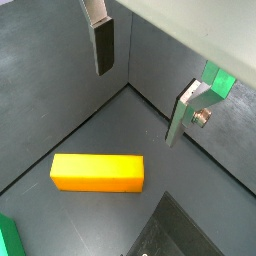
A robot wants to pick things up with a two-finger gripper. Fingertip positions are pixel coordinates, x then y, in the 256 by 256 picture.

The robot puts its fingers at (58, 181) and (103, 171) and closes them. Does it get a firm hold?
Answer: No

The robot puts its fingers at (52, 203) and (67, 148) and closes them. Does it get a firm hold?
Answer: No

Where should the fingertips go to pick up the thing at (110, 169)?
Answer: [[83, 203], [86, 152]]

